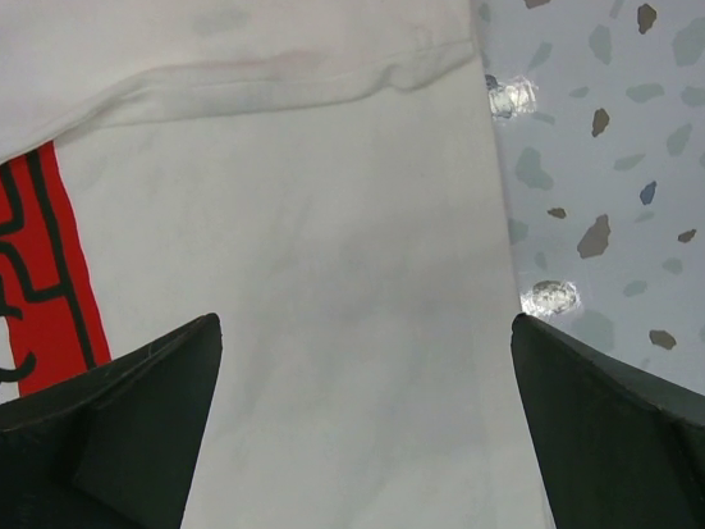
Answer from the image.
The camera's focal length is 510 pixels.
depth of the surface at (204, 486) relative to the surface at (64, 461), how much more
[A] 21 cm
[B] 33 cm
A
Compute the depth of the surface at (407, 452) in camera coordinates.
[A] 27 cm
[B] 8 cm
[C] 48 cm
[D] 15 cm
A
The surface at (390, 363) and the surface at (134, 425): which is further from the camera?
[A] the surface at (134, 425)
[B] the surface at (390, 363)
B
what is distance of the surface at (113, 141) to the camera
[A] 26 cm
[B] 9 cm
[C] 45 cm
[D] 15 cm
A
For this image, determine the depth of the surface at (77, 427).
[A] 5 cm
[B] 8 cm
B
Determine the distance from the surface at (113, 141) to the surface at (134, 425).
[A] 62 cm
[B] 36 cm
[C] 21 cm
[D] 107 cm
C
